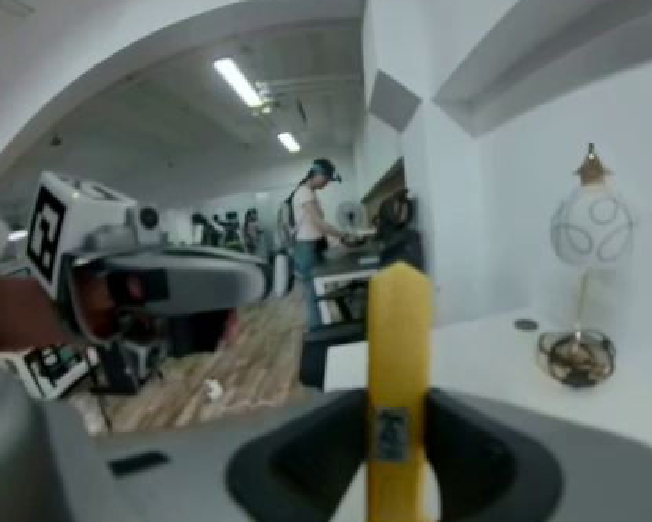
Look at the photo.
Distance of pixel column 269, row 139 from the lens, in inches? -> 241
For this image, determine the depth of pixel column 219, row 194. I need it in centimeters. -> 656
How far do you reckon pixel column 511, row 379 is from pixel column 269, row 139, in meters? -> 7.00
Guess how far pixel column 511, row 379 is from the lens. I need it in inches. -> 12
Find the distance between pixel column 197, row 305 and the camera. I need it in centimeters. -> 14
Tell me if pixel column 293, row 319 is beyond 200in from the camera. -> no
